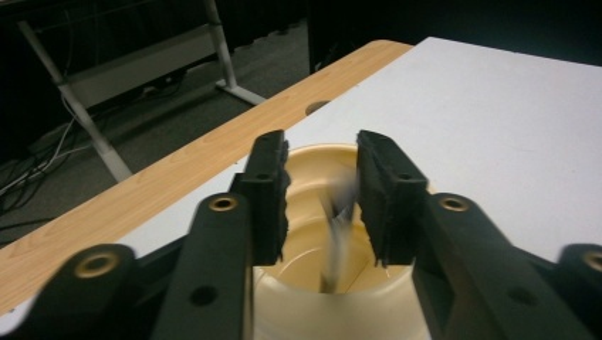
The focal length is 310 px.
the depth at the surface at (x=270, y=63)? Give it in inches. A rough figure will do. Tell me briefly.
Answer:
It's roughly 82 inches from the lens.
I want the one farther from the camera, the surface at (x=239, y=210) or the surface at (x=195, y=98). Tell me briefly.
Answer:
The surface at (x=195, y=98) is the farther one.
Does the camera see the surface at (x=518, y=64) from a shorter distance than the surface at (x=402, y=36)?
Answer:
yep
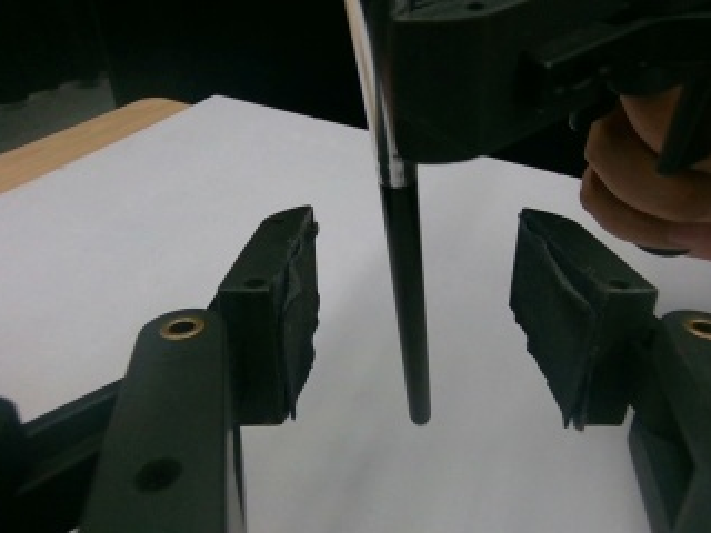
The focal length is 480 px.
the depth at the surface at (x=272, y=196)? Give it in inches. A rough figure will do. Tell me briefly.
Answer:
It's roughly 15 inches from the lens.
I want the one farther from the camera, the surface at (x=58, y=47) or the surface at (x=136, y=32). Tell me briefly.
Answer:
The surface at (x=58, y=47) is the farther one.
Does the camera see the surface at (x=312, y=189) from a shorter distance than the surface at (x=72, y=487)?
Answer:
nope
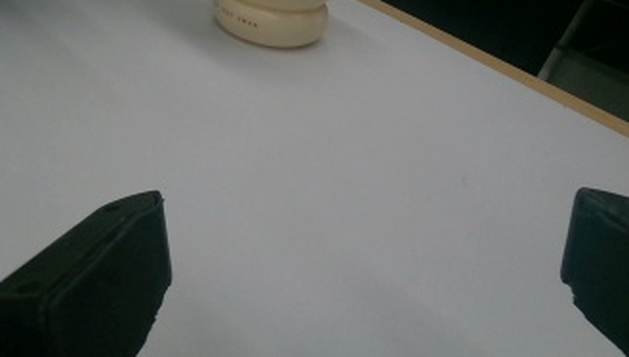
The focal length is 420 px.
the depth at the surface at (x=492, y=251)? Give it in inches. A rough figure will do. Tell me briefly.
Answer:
It's roughly 9 inches from the lens.
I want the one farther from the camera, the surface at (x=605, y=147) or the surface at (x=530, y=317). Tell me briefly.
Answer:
The surface at (x=605, y=147) is the farther one.
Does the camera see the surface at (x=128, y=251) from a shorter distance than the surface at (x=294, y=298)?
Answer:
yep
